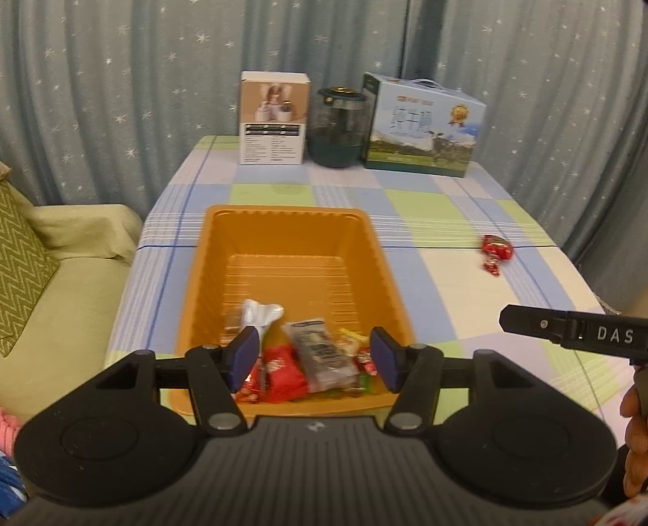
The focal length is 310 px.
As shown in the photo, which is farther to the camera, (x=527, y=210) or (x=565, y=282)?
(x=527, y=210)

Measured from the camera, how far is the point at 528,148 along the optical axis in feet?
3.083

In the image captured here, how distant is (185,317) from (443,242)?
0.419 metres

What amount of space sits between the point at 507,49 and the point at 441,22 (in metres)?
0.252

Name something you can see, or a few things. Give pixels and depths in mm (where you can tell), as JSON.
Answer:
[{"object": "clear packet", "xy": [320, 354]}, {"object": "red packet", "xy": [285, 370], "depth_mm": 274}, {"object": "white wrapper", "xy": [262, 317], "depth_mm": 317}, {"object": "orange tray", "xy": [282, 215], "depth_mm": 396}, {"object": "sofa", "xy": [75, 285], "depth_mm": 691}]

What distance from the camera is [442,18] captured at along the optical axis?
1.855 ft

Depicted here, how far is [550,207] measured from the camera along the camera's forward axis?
1.071 meters

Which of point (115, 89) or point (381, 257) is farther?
point (115, 89)

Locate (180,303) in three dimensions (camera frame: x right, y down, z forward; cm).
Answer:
(-17.3, 5.0, 34.3)

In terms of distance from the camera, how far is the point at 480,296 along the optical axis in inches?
16.52

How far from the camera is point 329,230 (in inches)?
16.41

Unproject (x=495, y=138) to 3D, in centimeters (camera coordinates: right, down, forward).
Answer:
(57.3, -41.1, 85.4)

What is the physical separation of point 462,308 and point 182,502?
16.64 inches

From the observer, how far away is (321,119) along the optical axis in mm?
578

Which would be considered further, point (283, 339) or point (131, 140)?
point (131, 140)

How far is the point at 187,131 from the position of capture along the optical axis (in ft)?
2.469

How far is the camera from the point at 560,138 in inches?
35.03

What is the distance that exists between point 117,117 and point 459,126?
2.926 ft
